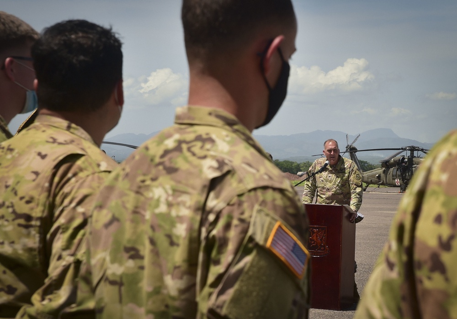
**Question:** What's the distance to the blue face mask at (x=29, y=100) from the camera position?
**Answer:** 2.02 metres

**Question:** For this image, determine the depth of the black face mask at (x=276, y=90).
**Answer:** 1.52 metres

